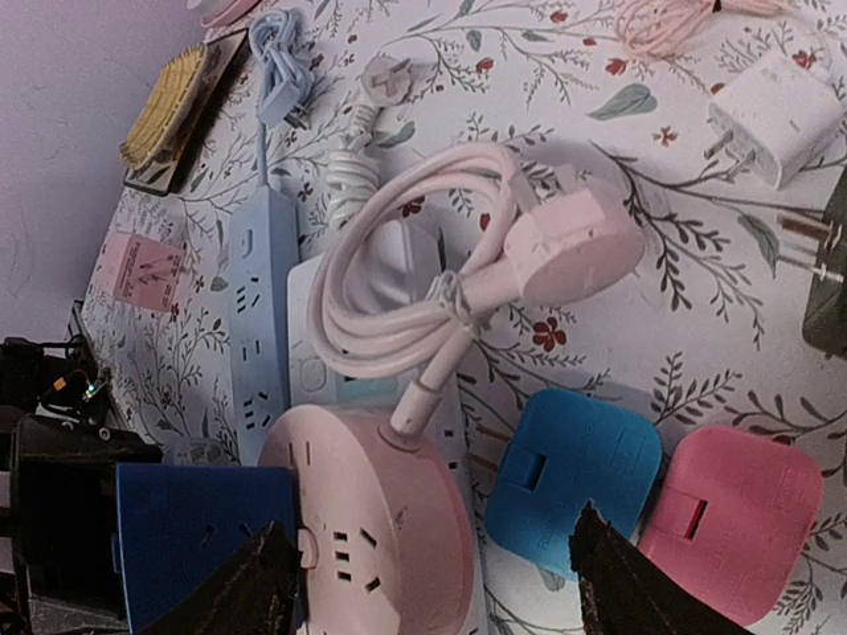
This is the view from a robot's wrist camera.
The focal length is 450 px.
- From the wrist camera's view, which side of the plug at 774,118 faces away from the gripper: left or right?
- Right
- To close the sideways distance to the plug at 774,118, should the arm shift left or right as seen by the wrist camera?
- Right
